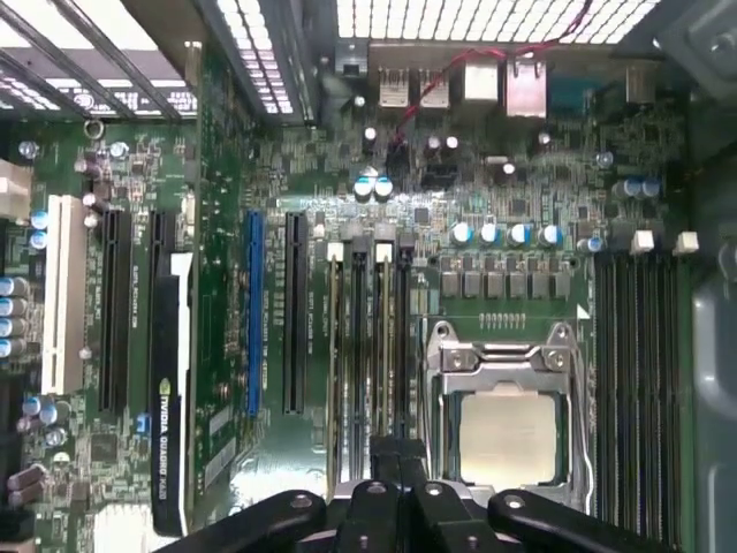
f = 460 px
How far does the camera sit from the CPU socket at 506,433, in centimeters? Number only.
20.3

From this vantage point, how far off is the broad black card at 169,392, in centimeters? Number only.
14.0

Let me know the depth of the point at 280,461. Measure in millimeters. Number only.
207

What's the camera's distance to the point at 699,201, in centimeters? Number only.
21.0

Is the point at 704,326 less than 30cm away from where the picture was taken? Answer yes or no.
Yes.

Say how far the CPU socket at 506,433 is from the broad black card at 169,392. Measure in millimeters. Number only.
142

